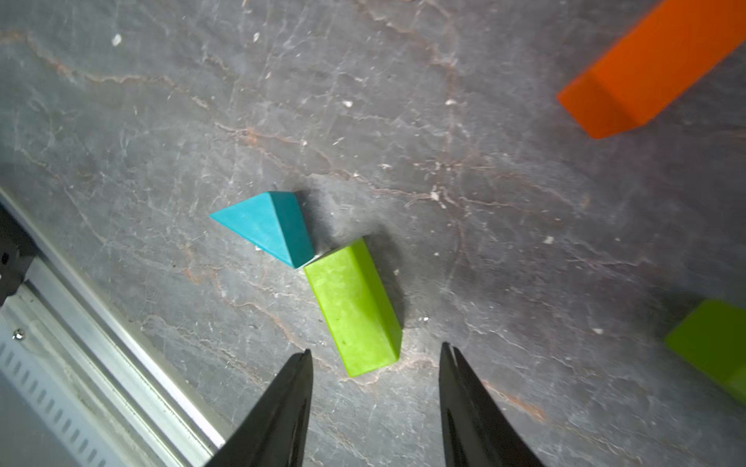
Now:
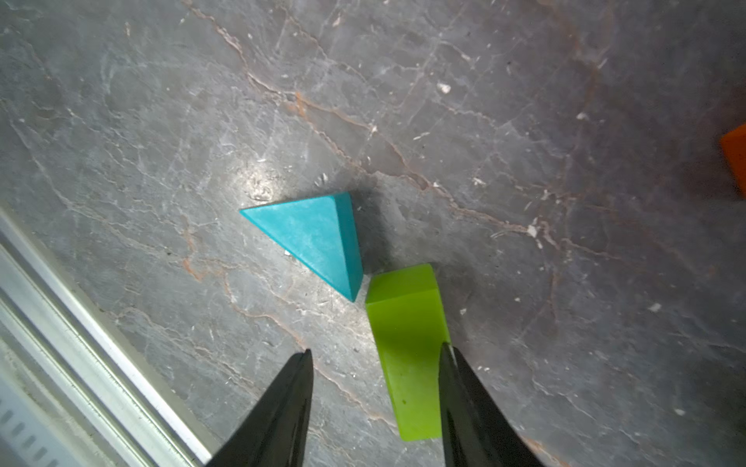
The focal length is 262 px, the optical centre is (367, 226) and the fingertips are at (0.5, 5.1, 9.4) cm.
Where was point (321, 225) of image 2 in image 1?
[263, 213]
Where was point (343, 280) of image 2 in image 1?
[284, 252]
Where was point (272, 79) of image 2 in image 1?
[231, 123]
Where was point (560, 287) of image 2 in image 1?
[467, 237]
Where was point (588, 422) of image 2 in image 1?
[522, 354]
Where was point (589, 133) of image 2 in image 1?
[458, 113]
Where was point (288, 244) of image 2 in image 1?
[244, 233]
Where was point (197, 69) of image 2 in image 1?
[181, 127]
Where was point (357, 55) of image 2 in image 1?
[285, 94]
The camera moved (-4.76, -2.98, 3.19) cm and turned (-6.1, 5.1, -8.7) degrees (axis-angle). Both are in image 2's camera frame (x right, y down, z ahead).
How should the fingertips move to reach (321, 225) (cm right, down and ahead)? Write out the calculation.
Match in image 1: (263, 213)
Lens distortion: small
Without the rotation = (263, 213) rotated by (6.1, -5.1, 8.7) degrees = (239, 165)
Disparity in x = 239 - 321 = -82 px
Pixels from centre = 239 - 367 = -128 px
Depth = (focal length · move right - pixels from centre · move ahead) / disparity = (262 · (-4.76) - (-128) · 3.19) / (-82) = (-1247.12 - (-408.32)) / (-82) = -838.8 / (-82) = 10.2 cm
Right of the camera = (x - centre x) · depth / focal length = (321 - 367) · 10.2 / 262 = -1.8 cm
Down from the camera = (y - centre y) · depth / focal length = (225 - 226) · 10.2 / 262 = 0.0 cm
From the fingertips = (right, down, depth) - fingertips = (-1.8, 0.0, 10.2) - (0.5, 5.1, 9.4) = (-2.3, -5.1, 0.8) cm
Between the fingers? no
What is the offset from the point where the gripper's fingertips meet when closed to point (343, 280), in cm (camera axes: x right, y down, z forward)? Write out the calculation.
Match in image 1: (284, 252)
Lens distortion: small
Without the rotation = (284, 252) rotated by (6.1, -5.1, 8.7) degrees = (257, 209)
Disparity in x = 257 - 343 = -86 px
Pixels from centre = 257 - 367 = -110 px
Depth = (focal length · move right - pixels from centre · move ahead) / disparity = (262 · (-4.76) - (-110) · 3.19) / (-86) = (-1247.12 - (-350.9)) / (-86) = -896.22 / (-86) = 10.4 cm
Right of the camera ≈ -1.0 cm
Down from the camera ≈ 2.0 cm
From the fingertips = (right, down, depth) - fingertips = (-1.0, 2.0, 10.4) - (0.5, 5.1, 9.4) = (-1.5, -3.1, 1.0) cm
Between the fingers? no
